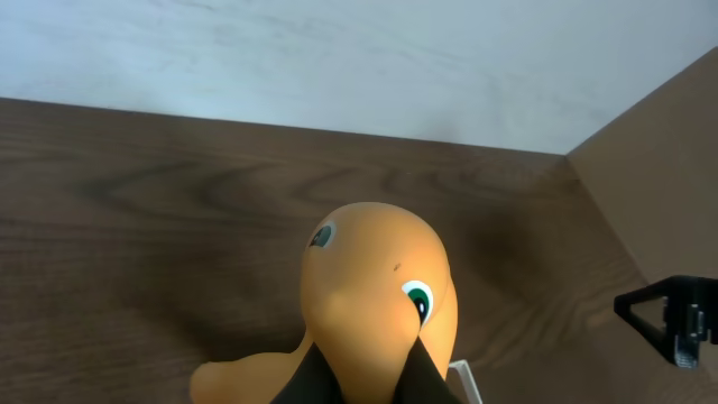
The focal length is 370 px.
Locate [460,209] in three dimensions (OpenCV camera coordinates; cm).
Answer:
(15.4, 1.0, 56.7)

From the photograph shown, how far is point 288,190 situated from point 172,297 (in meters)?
0.175

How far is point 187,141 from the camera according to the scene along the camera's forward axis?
41.0cm

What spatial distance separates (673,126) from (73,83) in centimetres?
90.7

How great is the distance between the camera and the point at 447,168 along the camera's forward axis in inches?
24.13

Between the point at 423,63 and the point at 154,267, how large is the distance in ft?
1.239

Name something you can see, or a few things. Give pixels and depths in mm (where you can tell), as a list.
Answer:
- toy (376,293)
- pale wall (359,56): 420 mm

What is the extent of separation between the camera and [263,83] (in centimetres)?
41.3

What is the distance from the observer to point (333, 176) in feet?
1.586

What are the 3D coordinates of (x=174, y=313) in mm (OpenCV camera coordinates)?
(-161, 95, 311)

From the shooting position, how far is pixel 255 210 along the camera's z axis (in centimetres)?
40.4

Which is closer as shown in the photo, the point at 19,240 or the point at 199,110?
the point at 19,240

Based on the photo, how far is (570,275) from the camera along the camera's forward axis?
1.986 feet

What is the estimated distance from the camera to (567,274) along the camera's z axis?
0.604 metres

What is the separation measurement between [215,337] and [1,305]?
15.1cm

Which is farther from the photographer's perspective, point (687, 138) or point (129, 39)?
point (687, 138)

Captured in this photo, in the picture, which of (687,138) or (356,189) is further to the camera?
(687,138)

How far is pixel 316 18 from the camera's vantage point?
36.2cm
